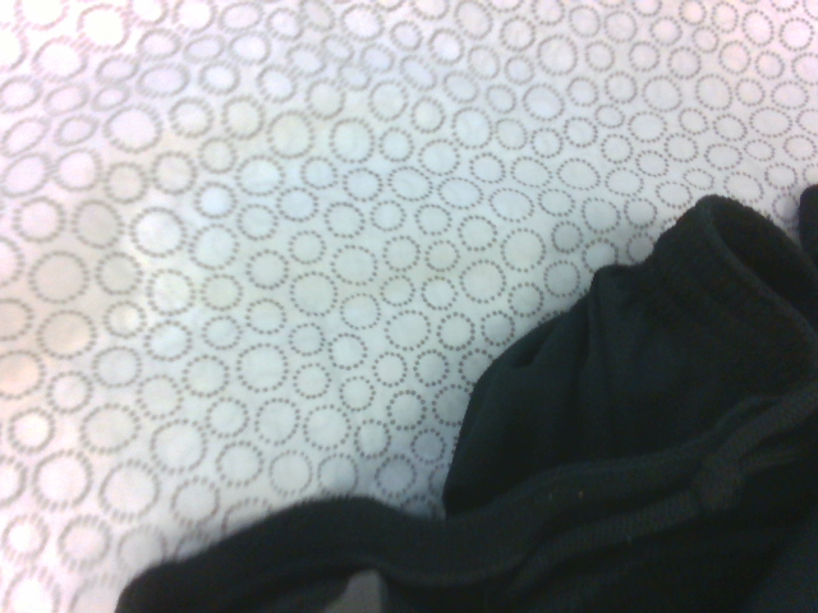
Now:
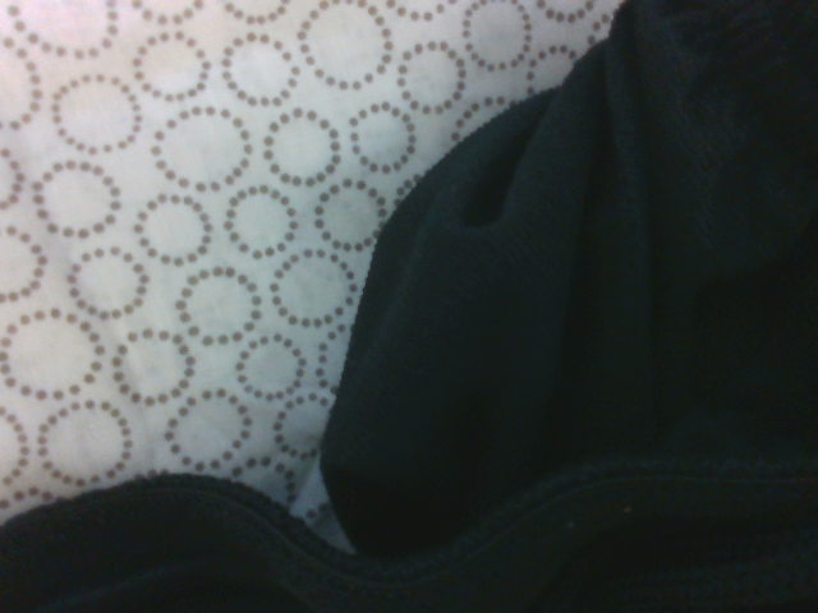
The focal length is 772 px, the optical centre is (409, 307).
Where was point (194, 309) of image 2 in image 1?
[394, 410]
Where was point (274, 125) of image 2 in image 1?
[443, 319]
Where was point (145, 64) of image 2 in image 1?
[385, 289]
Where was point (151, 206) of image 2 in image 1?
[381, 356]
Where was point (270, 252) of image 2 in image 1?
[433, 384]
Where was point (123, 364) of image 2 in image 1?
[358, 436]
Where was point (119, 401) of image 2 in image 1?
[355, 455]
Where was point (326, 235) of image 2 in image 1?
[463, 377]
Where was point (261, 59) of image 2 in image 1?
[440, 287]
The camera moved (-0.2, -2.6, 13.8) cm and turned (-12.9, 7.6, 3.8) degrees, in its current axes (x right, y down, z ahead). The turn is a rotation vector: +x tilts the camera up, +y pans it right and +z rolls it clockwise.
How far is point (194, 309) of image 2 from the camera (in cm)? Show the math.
In image 1: (394, 410)
Lens distortion: small
Without the rotation = (394, 410) rotated by (12.9, -7.6, -3.8) degrees = (292, 240)
Disparity in x = 292 - 194 = 98 px
Pixels from centre = 292 - 409 = -117 px
Depth = (focal length × move right - pixels from centre × move ahead) / disparity = (772 × (-0.2) - (-117) × 13.8) / 98 = (-154.4 - (-1614.6)) / 98 = 1460.2 / 98 = 14.9 cm
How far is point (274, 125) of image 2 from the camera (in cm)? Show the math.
In image 1: (443, 319)
Lens distortion: small
Without the rotation = (443, 319) rotated by (12.9, -7.6, -3.8) degrees = (334, 144)
Disparity in x = 334 - 274 = 60 px
Pixels from centre = 334 - 409 = -75 px
Depth = (focal length × move right - pixels from centre × move ahead) / disparity = (772 × (-0.2) - (-75) × 13.8) / 60 = (-154.4 - (-1035)) / 60 = 880.6 / 60 = 14.7 cm
